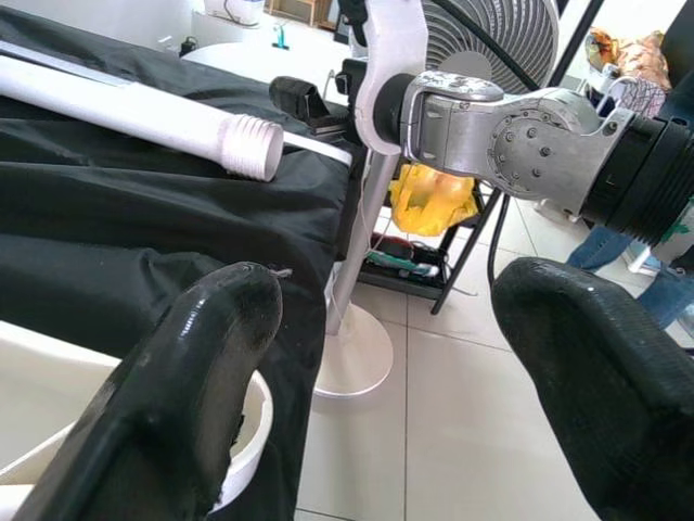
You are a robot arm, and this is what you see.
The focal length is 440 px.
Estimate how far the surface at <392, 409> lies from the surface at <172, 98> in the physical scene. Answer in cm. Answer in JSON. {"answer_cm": 77.6}
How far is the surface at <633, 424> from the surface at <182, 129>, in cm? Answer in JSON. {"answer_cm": 32.7}
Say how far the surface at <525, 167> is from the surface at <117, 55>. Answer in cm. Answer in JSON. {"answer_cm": 42.5}
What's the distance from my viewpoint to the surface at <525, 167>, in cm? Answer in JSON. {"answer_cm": 23.1}
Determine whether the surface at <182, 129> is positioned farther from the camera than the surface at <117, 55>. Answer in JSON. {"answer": false}
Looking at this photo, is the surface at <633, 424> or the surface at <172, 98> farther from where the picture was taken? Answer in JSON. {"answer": "surface at <172, 98>"}
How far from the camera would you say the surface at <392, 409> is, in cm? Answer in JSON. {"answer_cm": 92.4}
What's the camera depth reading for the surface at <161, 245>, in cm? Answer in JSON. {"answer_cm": 25.1}
